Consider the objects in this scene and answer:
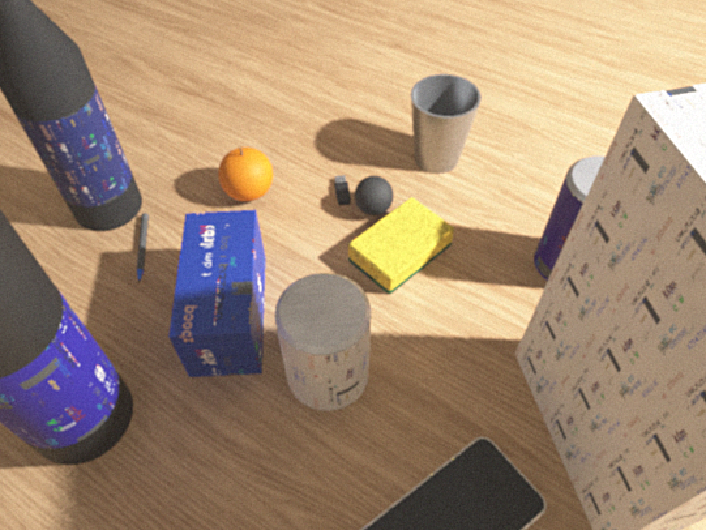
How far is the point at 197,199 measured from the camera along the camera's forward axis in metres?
0.668

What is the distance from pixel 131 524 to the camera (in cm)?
45.6

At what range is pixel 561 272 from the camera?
1.414ft

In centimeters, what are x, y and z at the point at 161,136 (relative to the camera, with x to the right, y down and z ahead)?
(-23.9, -16.0, 73.2)

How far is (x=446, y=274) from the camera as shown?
1.976ft

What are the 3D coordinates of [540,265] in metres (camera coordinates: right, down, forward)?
(0.186, 0.001, 0.590)

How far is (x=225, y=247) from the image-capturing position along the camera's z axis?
0.528 m

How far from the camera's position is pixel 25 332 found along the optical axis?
354mm

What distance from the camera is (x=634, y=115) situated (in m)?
0.322

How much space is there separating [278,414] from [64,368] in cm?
18.4

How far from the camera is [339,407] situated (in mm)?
508

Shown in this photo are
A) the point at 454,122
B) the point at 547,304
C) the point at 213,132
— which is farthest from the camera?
the point at 213,132

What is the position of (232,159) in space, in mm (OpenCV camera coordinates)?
(-128, -112, 628)

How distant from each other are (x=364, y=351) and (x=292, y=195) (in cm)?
26.6

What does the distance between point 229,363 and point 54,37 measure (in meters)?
0.312

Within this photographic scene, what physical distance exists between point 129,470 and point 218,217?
234 mm

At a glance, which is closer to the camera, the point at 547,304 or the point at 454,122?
the point at 547,304

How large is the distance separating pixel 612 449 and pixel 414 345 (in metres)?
0.198

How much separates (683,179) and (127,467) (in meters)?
0.450

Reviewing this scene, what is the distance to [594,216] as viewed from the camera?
37.7 cm

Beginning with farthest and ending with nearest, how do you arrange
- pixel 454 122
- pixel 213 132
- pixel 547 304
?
pixel 213 132
pixel 454 122
pixel 547 304
